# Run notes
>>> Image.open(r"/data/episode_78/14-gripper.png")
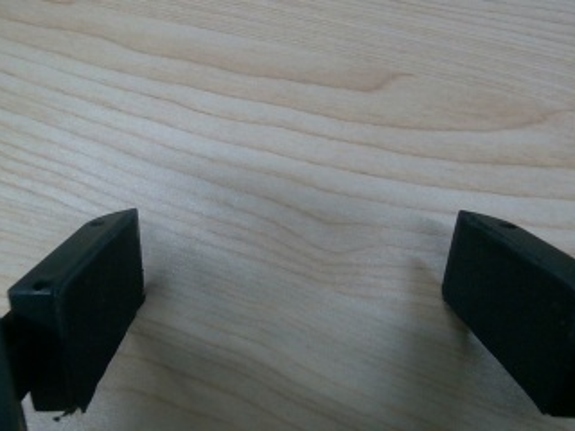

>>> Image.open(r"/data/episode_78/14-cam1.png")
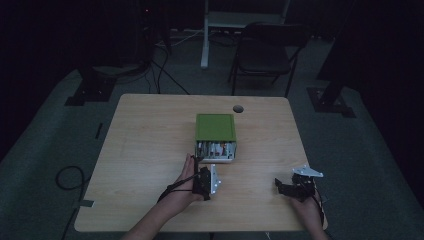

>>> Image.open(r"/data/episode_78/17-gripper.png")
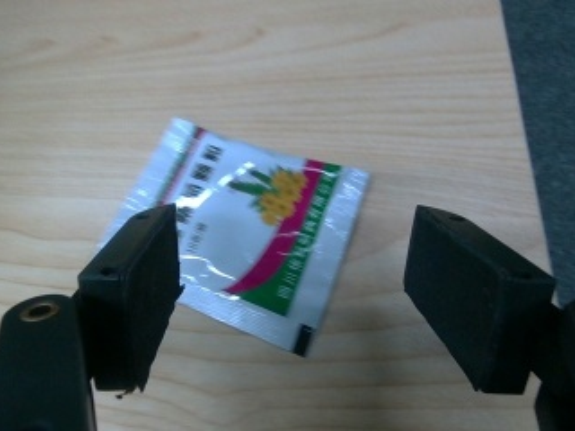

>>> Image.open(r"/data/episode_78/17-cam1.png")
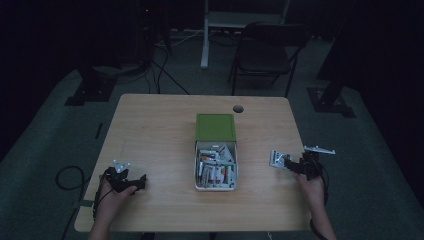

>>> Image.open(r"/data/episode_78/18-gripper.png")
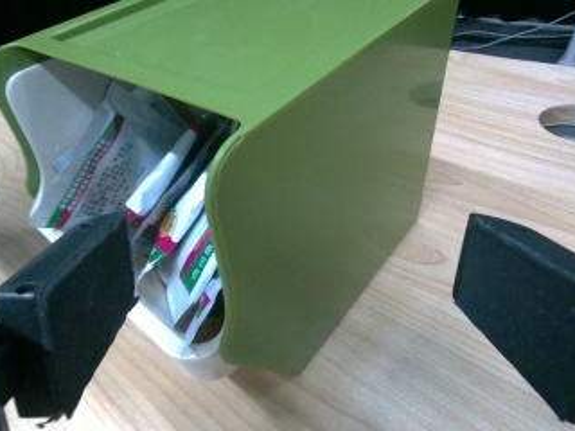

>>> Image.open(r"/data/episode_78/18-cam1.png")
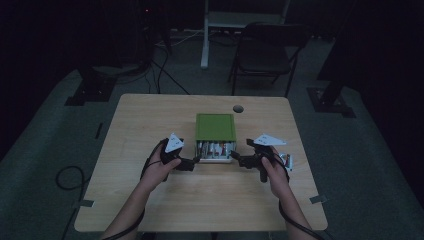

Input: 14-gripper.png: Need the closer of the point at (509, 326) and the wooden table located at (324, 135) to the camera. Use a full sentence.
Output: Between the point at (509, 326) and the wooden table located at (324, 135), the lens is nearest to the point at (509, 326).
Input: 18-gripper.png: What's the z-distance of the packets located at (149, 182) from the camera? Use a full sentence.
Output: Along the camera's viewing axis, the packets located at (149, 182) are 16.4 centimetres out.
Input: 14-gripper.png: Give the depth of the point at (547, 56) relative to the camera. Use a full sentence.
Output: In camera coordinates, the point at (547, 56) has a depth of 15.0 centimetres.
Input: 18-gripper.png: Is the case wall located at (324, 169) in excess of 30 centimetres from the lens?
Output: No
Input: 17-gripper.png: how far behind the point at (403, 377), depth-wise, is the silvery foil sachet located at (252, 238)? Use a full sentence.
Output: Behind the point at (403, 377), at a greater camera distance, sits the silvery foil sachet located at (252, 238), by 2.1 centimetres.
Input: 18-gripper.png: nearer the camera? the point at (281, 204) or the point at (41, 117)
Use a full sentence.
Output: Out of the point at (281, 204) and the point at (41, 117), closest to the camera is the point at (281, 204).
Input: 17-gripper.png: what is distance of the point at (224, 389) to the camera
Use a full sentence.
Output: From where the picture was taken, the point at (224, 389) is about 12.4 centimetres away.
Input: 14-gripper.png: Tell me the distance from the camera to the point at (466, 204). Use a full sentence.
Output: The distance from the camera to the point at (466, 204) is 11.8 centimetres.
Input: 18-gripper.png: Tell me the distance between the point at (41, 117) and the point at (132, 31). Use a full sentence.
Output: In the real scene, the point at (41, 117) and the point at (132, 31) are separated by 5.5 centimetres, point to point.
